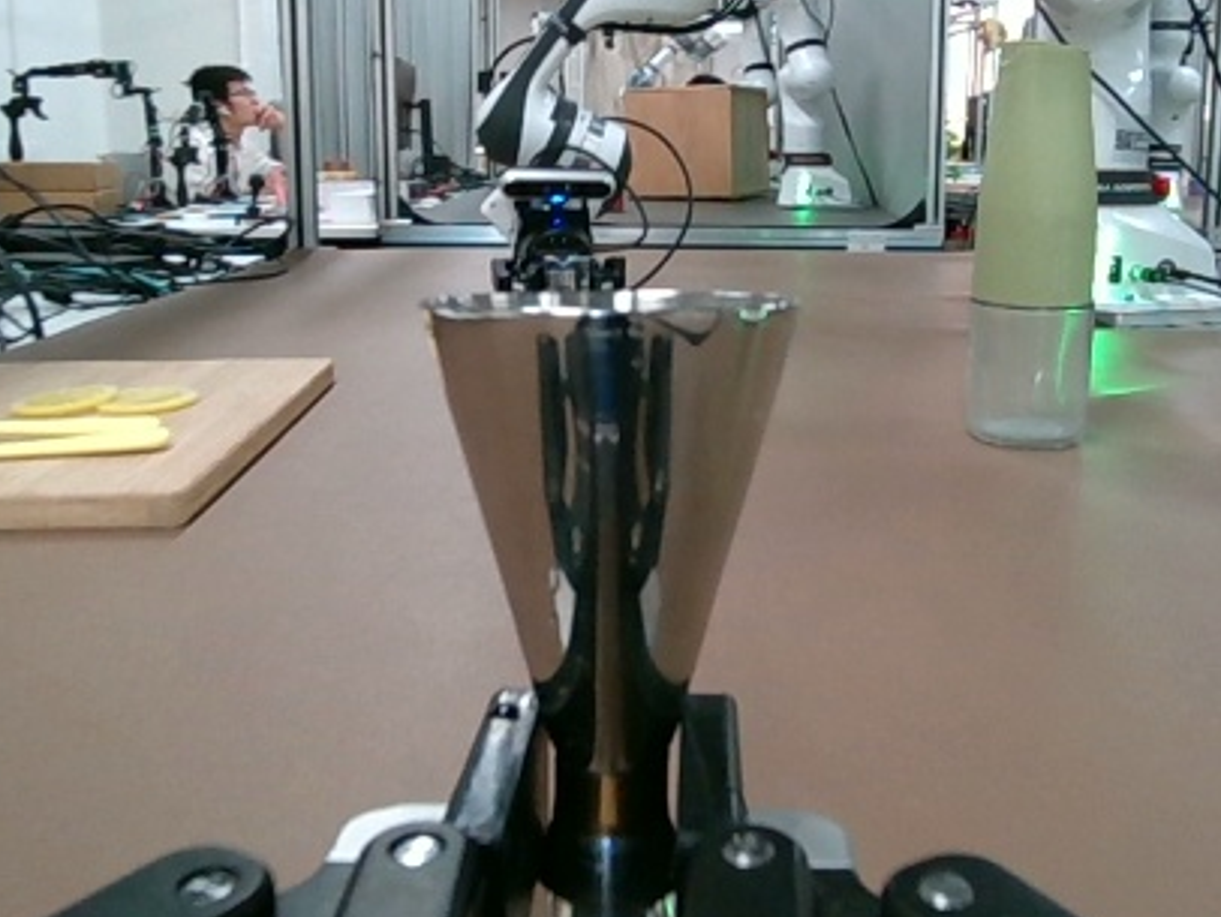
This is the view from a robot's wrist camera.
The camera is separated from the bottle @ column 1030, row 317 by 0.670 metres.
The true width of the bottle @ column 1030, row 317 is 0.068 metres.
The camera sees the metal jigger at a depth of 0.113 metres.
Taking its longest dimension, the bottle @ column 1030, row 317 measures about 0.231 metres.
